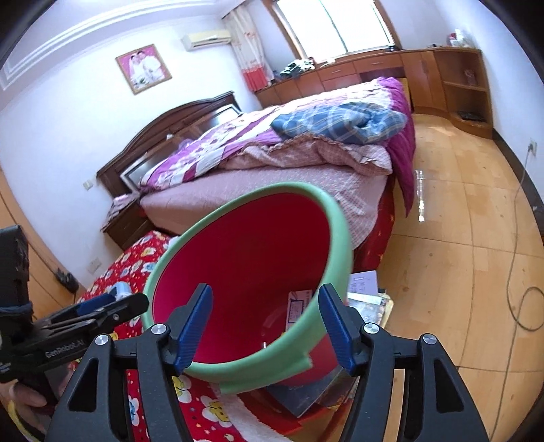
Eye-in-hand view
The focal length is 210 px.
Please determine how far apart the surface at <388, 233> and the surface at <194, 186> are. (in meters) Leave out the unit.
0.927

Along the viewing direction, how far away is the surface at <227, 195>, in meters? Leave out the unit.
0.736

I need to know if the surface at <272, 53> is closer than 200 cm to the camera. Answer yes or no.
No.

